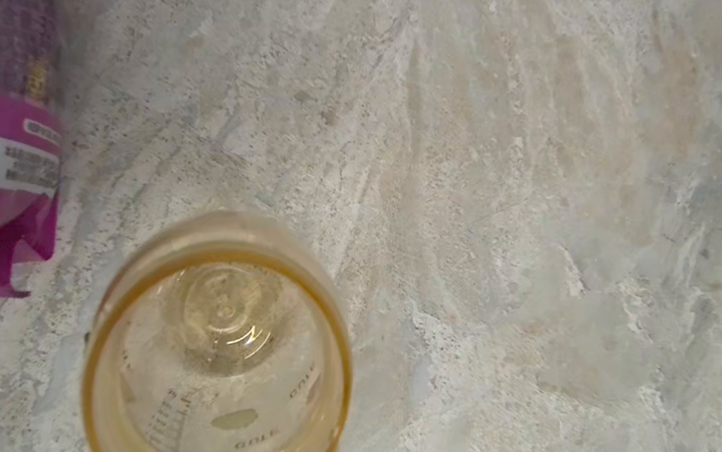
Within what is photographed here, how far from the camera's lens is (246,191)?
205mm

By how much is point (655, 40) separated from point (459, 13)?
0.107 meters

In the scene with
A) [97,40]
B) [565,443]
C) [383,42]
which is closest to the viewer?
[97,40]

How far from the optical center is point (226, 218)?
0.667 feet

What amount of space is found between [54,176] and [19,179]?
23mm

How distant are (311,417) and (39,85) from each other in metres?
0.150

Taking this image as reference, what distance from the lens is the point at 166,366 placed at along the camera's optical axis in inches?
7.79

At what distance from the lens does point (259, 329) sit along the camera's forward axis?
20.6 cm

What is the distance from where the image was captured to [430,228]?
0.738 feet

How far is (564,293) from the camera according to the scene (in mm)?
242

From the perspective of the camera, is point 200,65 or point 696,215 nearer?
point 200,65

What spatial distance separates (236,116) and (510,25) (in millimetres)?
132

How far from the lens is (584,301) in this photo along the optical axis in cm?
24.4

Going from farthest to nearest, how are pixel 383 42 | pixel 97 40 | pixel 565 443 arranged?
pixel 565 443
pixel 383 42
pixel 97 40

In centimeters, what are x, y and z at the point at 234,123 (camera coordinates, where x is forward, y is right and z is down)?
(20.4, -5.1, -3.9)

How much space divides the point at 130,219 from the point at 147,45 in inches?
2.51

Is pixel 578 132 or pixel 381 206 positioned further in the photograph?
pixel 578 132

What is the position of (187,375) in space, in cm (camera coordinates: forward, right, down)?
(20.0, -6.9, 5.6)

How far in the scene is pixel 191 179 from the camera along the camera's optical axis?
200 mm

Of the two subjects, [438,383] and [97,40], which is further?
[438,383]

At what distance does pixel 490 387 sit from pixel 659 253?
11.0 centimetres

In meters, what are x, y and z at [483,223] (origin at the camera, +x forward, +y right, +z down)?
(0.231, 0.056, -0.001)

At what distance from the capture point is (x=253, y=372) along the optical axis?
0.675 feet
